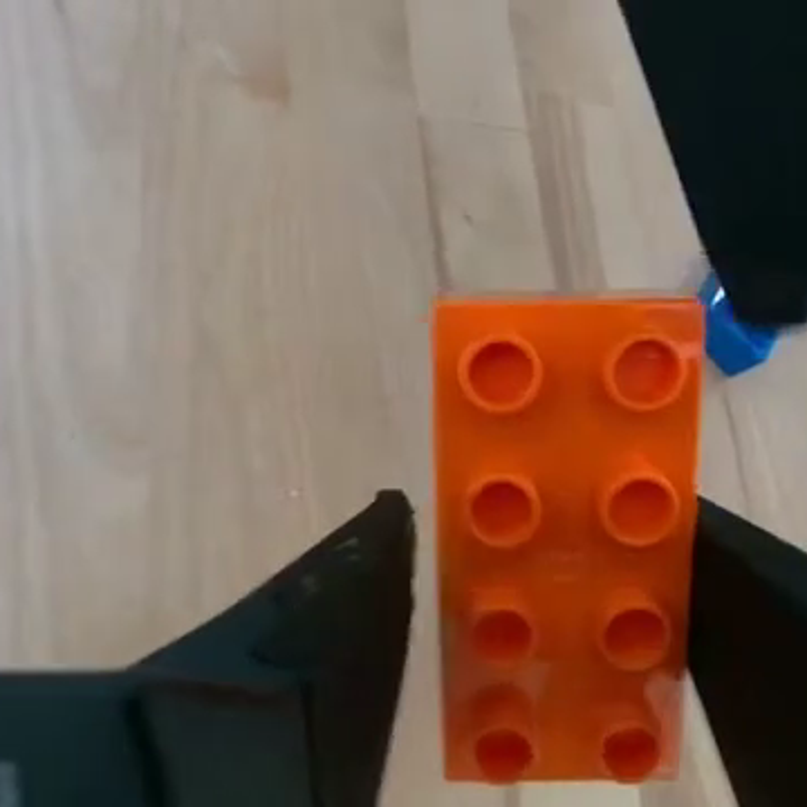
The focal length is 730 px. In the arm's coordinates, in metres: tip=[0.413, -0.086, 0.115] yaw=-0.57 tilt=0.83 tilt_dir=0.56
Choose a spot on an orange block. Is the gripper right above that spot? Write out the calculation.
Orange block: pixel (566, 373)
Spot straight below the gripper: (537, 538)
Offset right in the picture: about -0.014 m (measured parallel to the ground, though from here the point appears right of the landing spot)
Offset up in the picture: about 0.012 m
Picture right, in the arm's axes = (cos(yaw), sin(yaw)) = (cos(-0.57), sin(-0.57)) = (0.842, -0.540)
Picture up, in the arm's axes = (-sin(yaw), cos(yaw)) = (0.540, 0.842)
Move = offset right * picture right + offset up * picture up = -0.014 * (0.842, -0.540) + 0.012 * (0.540, 0.842) = (-0.005, 0.018) m
Goal = tip + move = (0.413, -0.086) + (-0.005, 0.018) = (0.408, -0.068) m
Distance to move = sqrt((-0.005)^2 + 0.018^2) = 0.019 m
Lined up (within 0.02 m)? 0.019 < 0.02, so yes
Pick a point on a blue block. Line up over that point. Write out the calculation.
Blue block: pixel (740, 344)
Spot straight below the gripper: (537, 538)
Offset right in the picture: about 0.146 m
Offset up in the picture: about 0.107 m
Picture right, in the arm's axes = (cos(yaw), sin(yaw)) = (cos(-0.57), sin(-0.57)) = (0.842, -0.540)
Picture up, in the arm's axes = (-sin(yaw), cos(yaw)) = (0.540, 0.842)
Move = offset right * picture right + offset up * picture up = 0.146 * (0.842, -0.540) + 0.107 * (0.540, 0.842) = (0.181, 0.011) m
Goal = tip + move = (0.413, -0.086) + (0.181, 0.011) = (0.594, -0.075) m
Distance to move = sqrt(0.181^2 + 0.011^2) = 0.181 m
Lined up already (within 0.02 m)? 0.181 >= 0.02, so no
